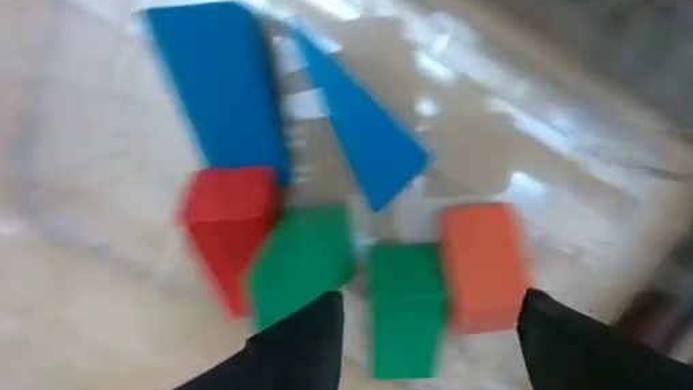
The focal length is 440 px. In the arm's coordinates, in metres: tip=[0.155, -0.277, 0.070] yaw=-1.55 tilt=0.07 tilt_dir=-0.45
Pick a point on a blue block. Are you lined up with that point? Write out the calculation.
Blue block: pixel (209, 37)
Spot straight below the gripper: (413, 220)
Gap right in the image ≈ -0.066 m
Gap up in the image ≈ 0.067 m
Image right, in the arm's axes = (cos(yaw), sin(yaw)) = (cos(-1.55), sin(-1.55)) = (0.021, -1.000)
Image up, in the arm's axes = (-sin(yaw), cos(yaw)) = (1.000, 0.021)
Move = gap right × image right + gap up × image up = -0.066 × (0.021, -1.000) + 0.067 × (1.000, 0.021) = (0.066, 0.067) m
Target = tip + move = (0.155, -0.277) + (0.066, 0.067) = (0.221, -0.210) m
Length of the move = √(0.066² + 0.067²) = 0.094 m
Lined up (within 0.02 m)? 0.094 ≥ 0.02, so no
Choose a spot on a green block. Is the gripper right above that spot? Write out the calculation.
Green block: pixel (407, 278)
Spot straight below the gripper: (413, 220)
Gap right in the image ≈ -0.004 m
Gap up in the image ≈ -0.016 m
Image right, in the arm's axes = (cos(yaw), sin(yaw)) = (cos(-1.55), sin(-1.55)) = (0.021, -1.000)
Image up, in the arm's axes = (-sin(yaw), cos(yaw)) = (1.000, 0.021)
Move = gap right × image right + gap up × image up = -0.004 × (0.021, -1.000) + (-0.016) × (1.000, 0.021) = (-0.016, 0.004) m
Target = tip + move = (0.155, -0.277) + (-0.016, 0.004) = (0.139, -0.273) m
Length of the move = √((-0.016)² + 0.004²) = 0.016 m
Lined up (within 0.02 m)? 0.016 < 0.02, so yes
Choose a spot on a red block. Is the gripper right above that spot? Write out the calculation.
Red block: pixel (231, 210)
Spot straight below the gripper: (413, 220)
Gap right in the image ≈ -0.066 m
Gap up in the image ≈ 0.012 m
Image right, in the arm's axes = (cos(yaw), sin(yaw)) = (cos(-1.55), sin(-1.55)) = (0.021, -1.000)
Image up, in the arm's axes = (-sin(yaw), cos(yaw)) = (1.000, 0.021)
Move = gap right × image right + gap up × image up = -0.066 × (0.021, -1.000) + 0.012 × (1.000, 0.021) = (0.011, 0.066) m
Target = tip + move = (0.155, -0.277) + (0.011, 0.066) = (0.166, -0.211) m
Length of the move = √(0.011² + 0.066²) = 0.067 m
Lined up (within 0.02 m)? 0.067 ≥ 0.02, so no
